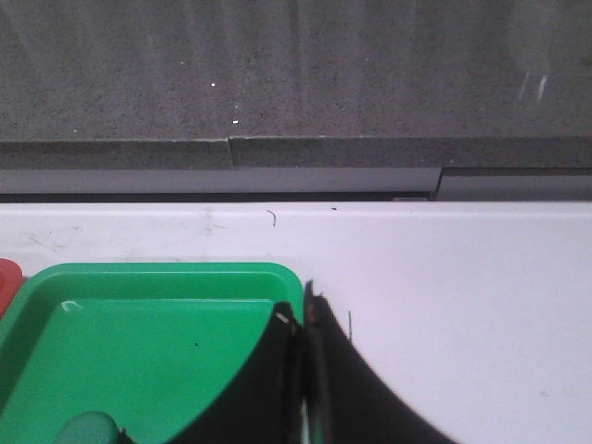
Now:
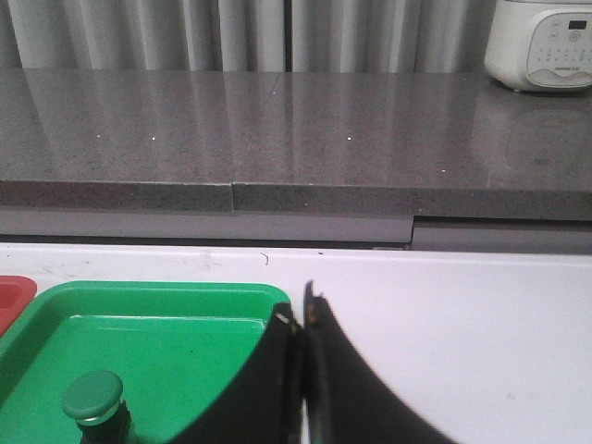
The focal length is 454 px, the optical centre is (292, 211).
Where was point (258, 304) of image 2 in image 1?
[264, 285]
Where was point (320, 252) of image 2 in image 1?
[334, 208]
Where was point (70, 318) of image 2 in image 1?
[63, 304]
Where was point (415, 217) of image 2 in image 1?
[445, 168]
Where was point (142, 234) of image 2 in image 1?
[134, 190]
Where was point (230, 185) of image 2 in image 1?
[227, 140]
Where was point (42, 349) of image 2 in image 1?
[35, 345]
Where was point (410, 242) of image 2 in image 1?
[436, 191]
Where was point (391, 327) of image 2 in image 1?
[415, 307]
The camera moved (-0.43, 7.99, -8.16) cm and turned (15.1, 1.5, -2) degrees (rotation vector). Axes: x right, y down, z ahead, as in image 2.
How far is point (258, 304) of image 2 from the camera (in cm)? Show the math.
In image 1: (264, 285)
Lens distortion: small
With the camera's turn undone = (264, 285) rotated by (-15.1, -1.5, 2) degrees = (244, 415)
Parallax in y = 415 - 304 = 111 px
Pixels from centre = 415 - 211 = 204 px
Depth = (focal length * move down - pixels from centre * move ahead) / parallax = (454 * 7.99 - 204 * (-8.16)) / 111 = (3627.46 - (-1664.64)) / 111 = 5292.1 / 111 = 47.7 cm
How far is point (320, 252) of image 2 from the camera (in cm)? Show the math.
In image 1: (334, 208)
Lens distortion: small
With the camera's turn undone = (334, 208) rotated by (-15.1, -1.5, 2) degrees = (321, 331)
Parallax in y = 331 - 252 = 79 px
Pixels from centre = 331 - 211 = 120 px
Depth = (focal length * move down - pixels from centre * move ahead) / parallax = (454 * 7.99 - 120 * (-8.16)) / 79 = (3627.46 - (-979.2)) / 79 = 4606.66 / 79 = 58.3 cm
